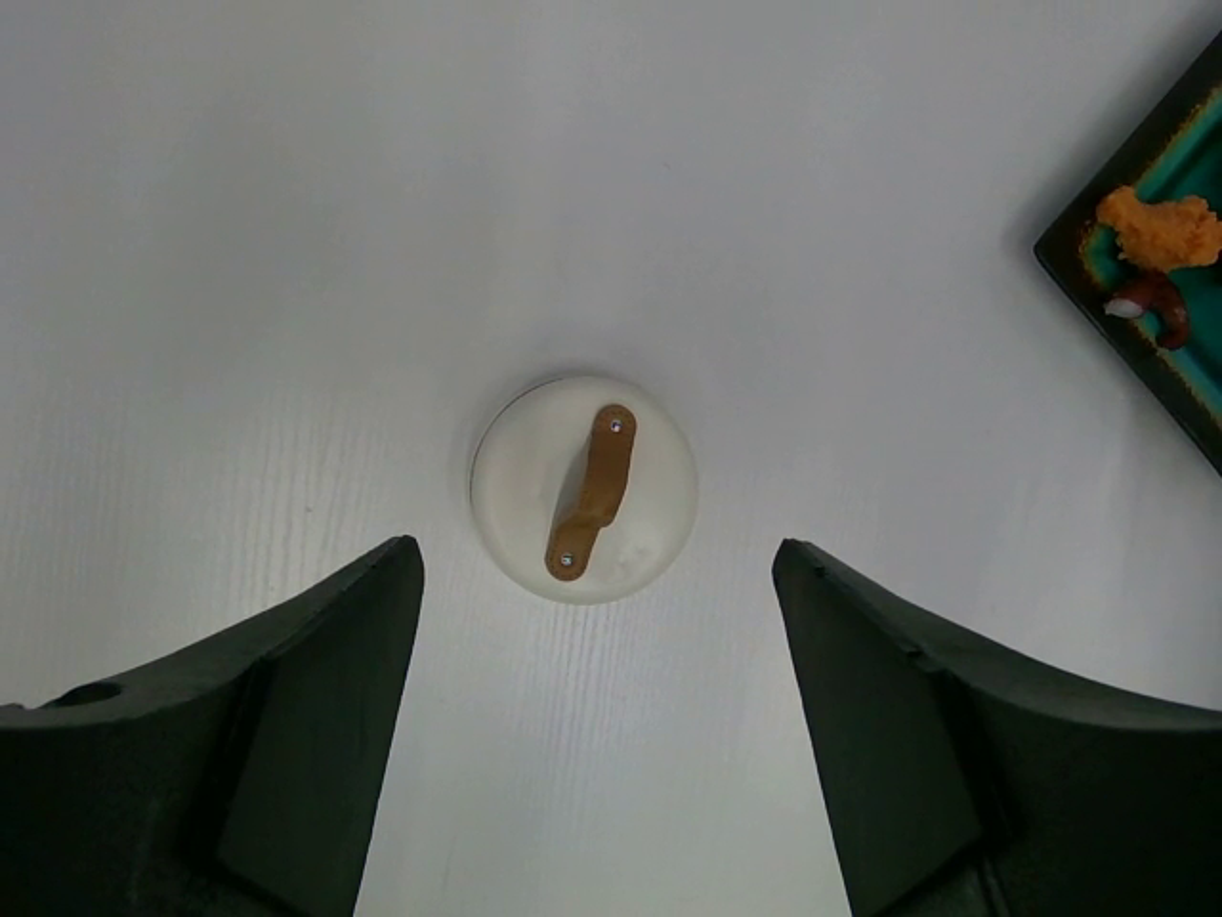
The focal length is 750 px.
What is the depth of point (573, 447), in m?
0.336
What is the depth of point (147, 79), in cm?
31.3
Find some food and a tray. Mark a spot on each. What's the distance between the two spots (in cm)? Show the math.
Food: at (1165, 237), depth ≈ 36.9 cm
Tray: at (1169, 161), depth ≈ 39.4 cm
Difference across the image ≈ 5.3 cm
Depth difference = 39.4 − 36.9 = 2.5 cm
Total distance = √(difference across the image² + depth difference²) = √(5.3² + 2.5²) = 5.9 cm
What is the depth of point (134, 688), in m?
0.077
